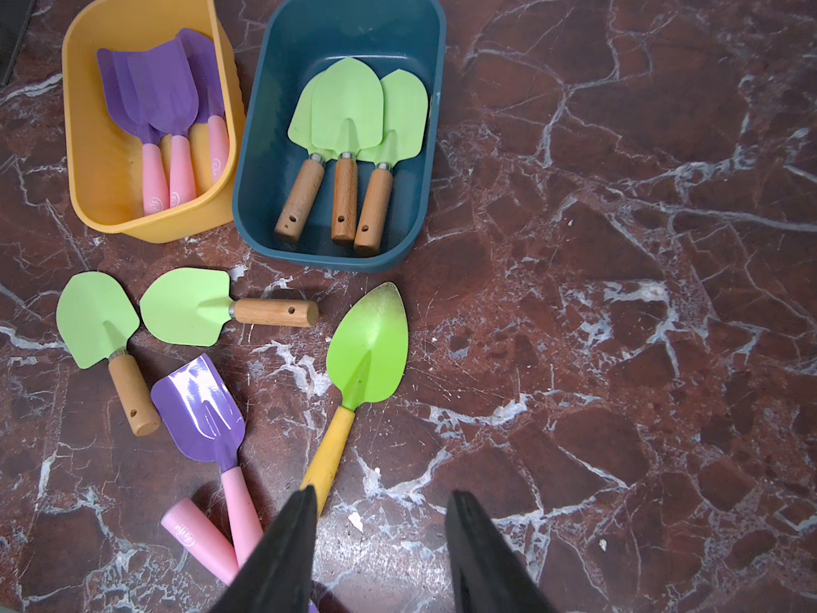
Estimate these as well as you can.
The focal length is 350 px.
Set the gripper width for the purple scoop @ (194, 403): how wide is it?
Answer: Something like 6.6 centimetres.
